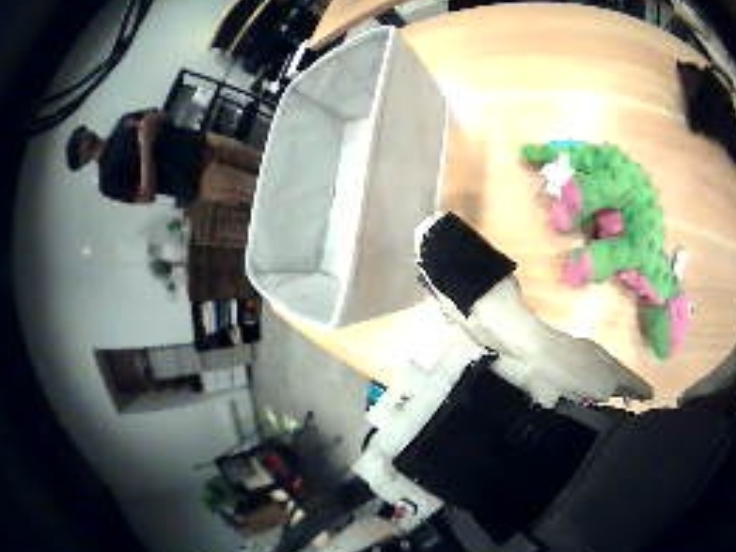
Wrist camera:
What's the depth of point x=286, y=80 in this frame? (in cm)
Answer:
150.2 centimeters.
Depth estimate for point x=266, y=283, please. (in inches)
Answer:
12.5 inches.
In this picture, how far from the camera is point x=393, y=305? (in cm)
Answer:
24.3 centimeters.
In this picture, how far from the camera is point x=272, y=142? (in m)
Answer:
0.294 meters.
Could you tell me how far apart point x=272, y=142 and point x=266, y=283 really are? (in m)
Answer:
0.228 meters.
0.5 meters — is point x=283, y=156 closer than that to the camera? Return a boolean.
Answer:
True
